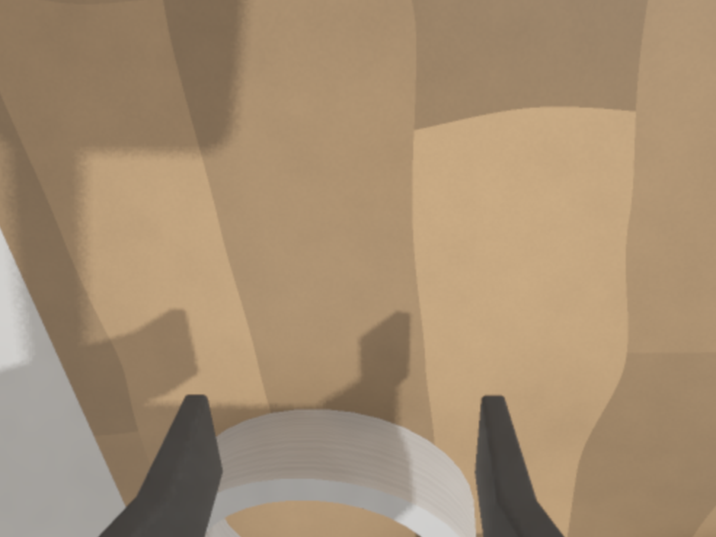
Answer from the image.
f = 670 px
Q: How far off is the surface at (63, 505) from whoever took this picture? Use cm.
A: about 23.5 cm
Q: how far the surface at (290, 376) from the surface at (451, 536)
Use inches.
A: about 2.5 in
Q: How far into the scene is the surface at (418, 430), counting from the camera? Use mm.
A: about 197 mm
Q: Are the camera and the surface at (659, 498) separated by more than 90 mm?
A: yep
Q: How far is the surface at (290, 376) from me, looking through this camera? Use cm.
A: about 18.8 cm
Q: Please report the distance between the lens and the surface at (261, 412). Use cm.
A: about 19.8 cm
